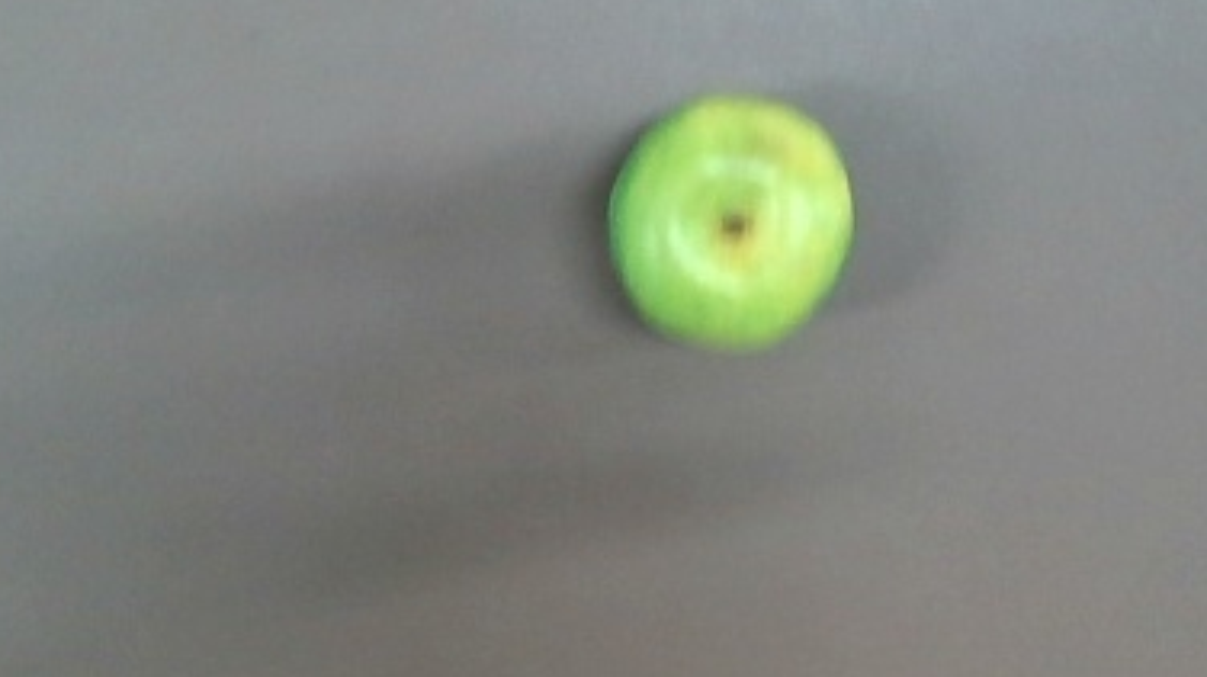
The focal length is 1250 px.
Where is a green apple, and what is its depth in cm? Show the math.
Location: (727, 197)
Edges: (731, 97), (731, 348)
Size in pixels = 348 - 97 = 251 px
Actual size ≈ 7.9 cm
Distance = focal length · actual size / size in pixels = 1250 · 7.9 / 251 = 39.3 cm
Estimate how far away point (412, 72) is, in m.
0.433
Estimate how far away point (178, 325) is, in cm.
45.8
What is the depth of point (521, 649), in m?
0.506
